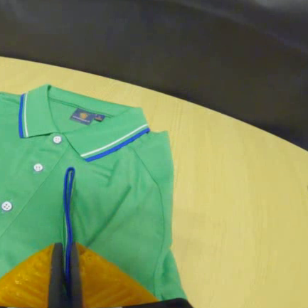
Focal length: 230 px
What's the range from the camera to the wooden table at (246, 220)? In cm, please. Roughly is fine.
Answer: approximately 24 cm
Range to pixel (250, 224)? In cm, please. Roughly is fine.
Answer: approximately 24 cm
Range to pixel (145, 244)? In cm, please. Roughly is fine.
Answer: approximately 18 cm
